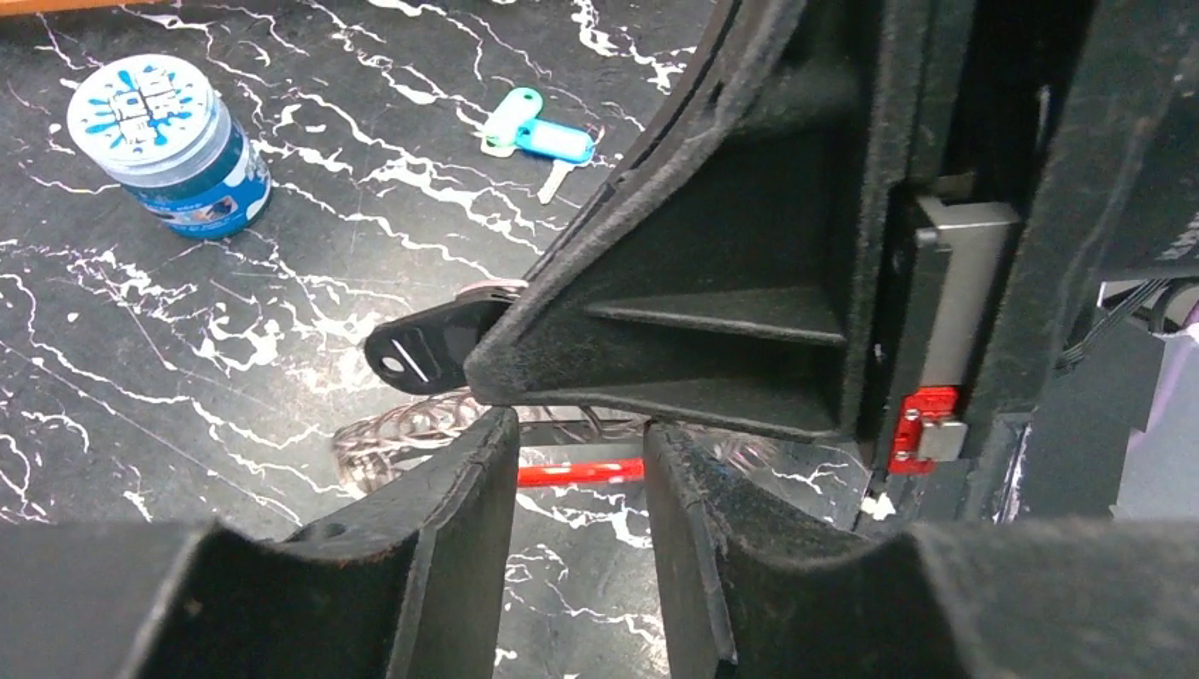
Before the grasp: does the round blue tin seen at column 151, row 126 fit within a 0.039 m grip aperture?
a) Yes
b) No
b
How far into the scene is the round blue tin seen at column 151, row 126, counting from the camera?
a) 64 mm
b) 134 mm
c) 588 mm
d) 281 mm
d
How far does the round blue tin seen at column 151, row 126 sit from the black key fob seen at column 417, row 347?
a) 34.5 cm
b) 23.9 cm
b
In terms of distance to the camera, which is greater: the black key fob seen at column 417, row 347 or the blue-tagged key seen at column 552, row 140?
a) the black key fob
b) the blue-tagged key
b
